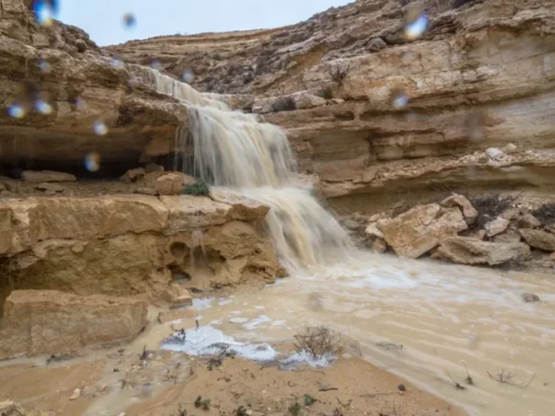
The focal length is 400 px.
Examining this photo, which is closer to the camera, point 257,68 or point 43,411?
point 43,411

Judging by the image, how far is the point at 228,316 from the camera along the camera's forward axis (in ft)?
14.7

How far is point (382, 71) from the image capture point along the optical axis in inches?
381

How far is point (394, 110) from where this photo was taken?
30.6ft

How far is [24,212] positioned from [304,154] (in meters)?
6.32

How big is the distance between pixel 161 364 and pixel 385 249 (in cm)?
568

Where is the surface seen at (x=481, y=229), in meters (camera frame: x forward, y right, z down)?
(7.37, 3.73, 0.40)

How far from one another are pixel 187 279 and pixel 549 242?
5.97 m

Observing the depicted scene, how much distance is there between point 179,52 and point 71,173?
50.2ft

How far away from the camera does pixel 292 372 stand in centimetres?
293

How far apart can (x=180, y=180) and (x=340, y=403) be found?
14.8 feet

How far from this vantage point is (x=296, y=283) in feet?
19.5

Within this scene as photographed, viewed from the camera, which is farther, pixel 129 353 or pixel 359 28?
pixel 359 28

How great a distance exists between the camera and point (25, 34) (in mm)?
5936

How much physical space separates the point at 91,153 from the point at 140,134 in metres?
0.94

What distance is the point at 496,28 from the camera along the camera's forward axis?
852 cm

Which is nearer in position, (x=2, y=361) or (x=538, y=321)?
(x=2, y=361)

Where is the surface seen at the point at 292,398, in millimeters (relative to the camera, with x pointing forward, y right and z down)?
(2562, 95, 1224)

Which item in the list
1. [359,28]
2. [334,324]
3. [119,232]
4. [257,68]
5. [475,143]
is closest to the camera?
[334,324]

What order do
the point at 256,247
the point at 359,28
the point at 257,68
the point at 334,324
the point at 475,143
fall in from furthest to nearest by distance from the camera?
the point at 257,68 > the point at 359,28 > the point at 475,143 > the point at 256,247 > the point at 334,324

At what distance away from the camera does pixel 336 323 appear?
163 inches

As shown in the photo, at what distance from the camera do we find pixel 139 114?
20.4 ft

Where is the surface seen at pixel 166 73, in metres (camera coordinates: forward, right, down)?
(17.94, -4.99, -6.06)
